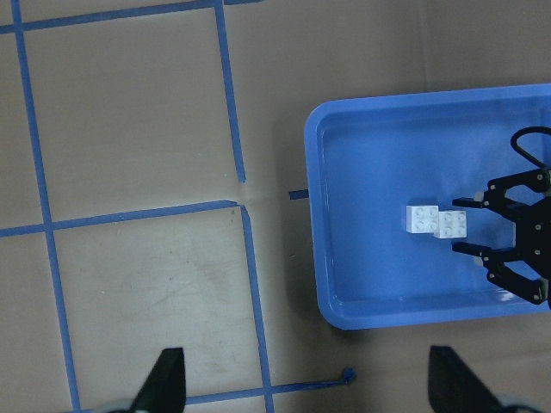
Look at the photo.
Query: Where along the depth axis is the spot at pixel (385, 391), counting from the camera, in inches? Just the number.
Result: 19.7
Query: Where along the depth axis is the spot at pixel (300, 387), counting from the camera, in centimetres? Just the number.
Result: 49.9
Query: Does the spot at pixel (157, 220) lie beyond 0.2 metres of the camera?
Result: Yes
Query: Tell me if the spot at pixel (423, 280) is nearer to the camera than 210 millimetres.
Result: No
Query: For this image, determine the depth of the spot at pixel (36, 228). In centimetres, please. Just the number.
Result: 48.6
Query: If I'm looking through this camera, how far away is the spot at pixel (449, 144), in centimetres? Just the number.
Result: 48.7
